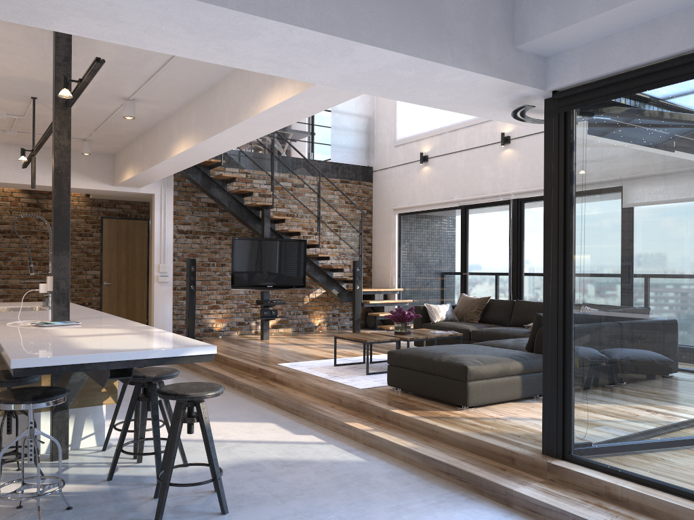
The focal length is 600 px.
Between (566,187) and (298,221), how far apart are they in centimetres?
711

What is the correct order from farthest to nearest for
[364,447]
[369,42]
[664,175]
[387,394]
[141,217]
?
[141,217]
[387,394]
[364,447]
[664,175]
[369,42]

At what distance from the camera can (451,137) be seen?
929cm

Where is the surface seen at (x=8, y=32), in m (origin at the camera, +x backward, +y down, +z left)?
(-4.10, -1.62, 2.31)

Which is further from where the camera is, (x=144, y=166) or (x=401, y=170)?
(x=401, y=170)

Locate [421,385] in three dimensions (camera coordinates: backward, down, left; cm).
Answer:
(-492, 95, -61)

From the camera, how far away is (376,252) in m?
10.9

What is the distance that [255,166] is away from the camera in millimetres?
8683

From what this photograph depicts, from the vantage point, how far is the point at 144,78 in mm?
5093

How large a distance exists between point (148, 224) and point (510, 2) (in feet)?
28.1

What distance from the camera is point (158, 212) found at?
8.88 m

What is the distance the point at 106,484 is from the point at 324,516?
4.44 feet

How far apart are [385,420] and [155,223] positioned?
5.61 metres

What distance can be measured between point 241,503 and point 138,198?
306 inches

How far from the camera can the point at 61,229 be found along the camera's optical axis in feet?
12.9

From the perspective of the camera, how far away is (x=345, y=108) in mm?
10611

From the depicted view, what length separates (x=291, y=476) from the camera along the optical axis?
144 inches

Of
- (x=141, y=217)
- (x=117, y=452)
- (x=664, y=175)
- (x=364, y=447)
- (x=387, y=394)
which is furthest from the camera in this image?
(x=141, y=217)

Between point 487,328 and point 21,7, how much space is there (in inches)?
232

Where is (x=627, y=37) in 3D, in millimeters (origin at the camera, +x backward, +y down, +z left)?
(-2910, -1123, -1357)

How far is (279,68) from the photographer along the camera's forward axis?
9.75 feet

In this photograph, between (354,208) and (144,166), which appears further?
(354,208)

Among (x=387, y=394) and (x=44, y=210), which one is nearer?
(x=387, y=394)
